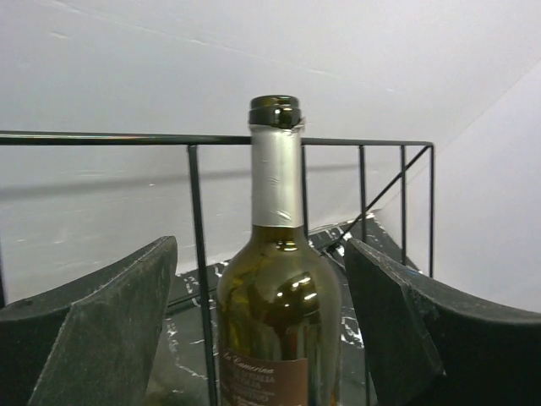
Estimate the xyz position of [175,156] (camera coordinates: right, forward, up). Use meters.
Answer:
(-0.064, 0.239, 0.035)

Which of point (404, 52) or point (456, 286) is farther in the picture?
point (456, 286)

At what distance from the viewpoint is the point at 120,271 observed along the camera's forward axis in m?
0.11

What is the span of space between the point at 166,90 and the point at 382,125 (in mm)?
284

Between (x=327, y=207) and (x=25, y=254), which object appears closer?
(x=25, y=254)

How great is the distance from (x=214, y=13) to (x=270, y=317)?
16.1 cm

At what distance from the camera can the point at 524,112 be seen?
1.657 ft

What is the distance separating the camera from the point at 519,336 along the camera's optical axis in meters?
0.06

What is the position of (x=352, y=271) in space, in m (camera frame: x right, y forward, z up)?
(0.038, 0.140, -0.028)

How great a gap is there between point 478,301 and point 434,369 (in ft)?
0.07

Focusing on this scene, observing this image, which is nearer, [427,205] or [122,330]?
[122,330]

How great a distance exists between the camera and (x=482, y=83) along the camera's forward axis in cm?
46.8

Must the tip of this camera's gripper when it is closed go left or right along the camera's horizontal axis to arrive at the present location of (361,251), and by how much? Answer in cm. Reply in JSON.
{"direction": "right", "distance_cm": 4.1}

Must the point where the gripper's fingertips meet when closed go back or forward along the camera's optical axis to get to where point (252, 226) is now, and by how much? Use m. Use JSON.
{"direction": "forward", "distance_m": 0.032}

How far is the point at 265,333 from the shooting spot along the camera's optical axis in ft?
0.53

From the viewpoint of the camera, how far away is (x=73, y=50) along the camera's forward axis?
150 millimetres

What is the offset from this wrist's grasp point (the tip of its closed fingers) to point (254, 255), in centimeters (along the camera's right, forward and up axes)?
(-0.4, 2.7, -0.8)

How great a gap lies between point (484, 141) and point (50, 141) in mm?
619

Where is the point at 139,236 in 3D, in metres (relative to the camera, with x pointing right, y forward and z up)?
(-0.107, 0.282, -0.026)

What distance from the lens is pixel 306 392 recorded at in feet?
0.55

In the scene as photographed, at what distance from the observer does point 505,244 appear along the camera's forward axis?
53.2 centimetres

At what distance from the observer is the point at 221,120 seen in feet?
0.78

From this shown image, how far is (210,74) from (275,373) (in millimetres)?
172

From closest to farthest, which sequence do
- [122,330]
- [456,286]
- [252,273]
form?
[122,330] → [252,273] → [456,286]

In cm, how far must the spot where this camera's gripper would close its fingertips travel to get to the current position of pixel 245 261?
3.1

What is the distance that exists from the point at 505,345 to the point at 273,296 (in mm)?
113

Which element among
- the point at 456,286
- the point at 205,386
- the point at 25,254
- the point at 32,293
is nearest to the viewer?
the point at 25,254
